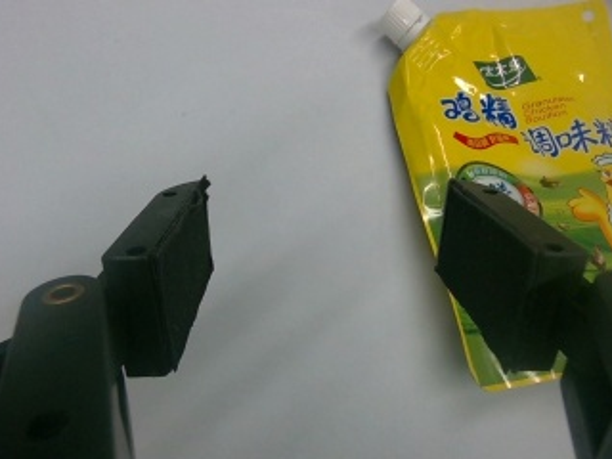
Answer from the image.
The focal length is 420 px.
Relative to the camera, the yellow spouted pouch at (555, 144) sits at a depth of 21.9cm.
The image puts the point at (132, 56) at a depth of 20.5cm.
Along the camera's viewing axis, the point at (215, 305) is 17.0cm out.
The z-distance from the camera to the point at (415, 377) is 17.4cm.
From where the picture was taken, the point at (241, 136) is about 20.0cm away.
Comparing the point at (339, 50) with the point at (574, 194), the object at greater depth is the point at (339, 50).
